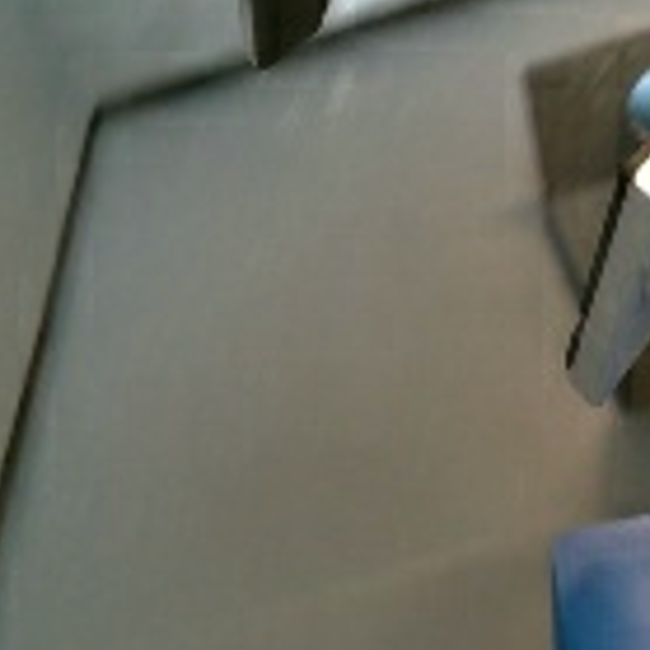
In this picture, how far from the camera is the surface at (x=568, y=184)? Answer in millimetres. Roughly is fine. Leave out the unit.
272
Distance of the surface at (x=554, y=25) from the lens? Answer in millimetres. Roughly is fine. Leave out the unit.
357
What's the depth to the surface at (x=39, y=86)? Answer in millimetres. Roughly is fine. Leave out the unit.
381
Estimate depth: the surface at (x=268, y=409). Answer in millimetres. Roughly is fine. Leave out the unit.
258
please estimate depth for the surface at (x=339, y=339)
Answer in millimetres. Roughly is fine. Leave out the unit.
269
Does the surface at (x=53, y=371) appear deeper in the image than the surface at (x=343, y=423)?
Yes
Not the pixel distance, the real one: how far is the surface at (x=53, y=371) from the surface at (x=554, y=25)? Answer in millimetres. Roughly is fine. Leave out the unit.
262
Using depth, how far is the surface at (x=39, y=86) from the surface at (x=339, y=339)? Answer in millimetres. Roughly is fine. Leave out the unit.
210
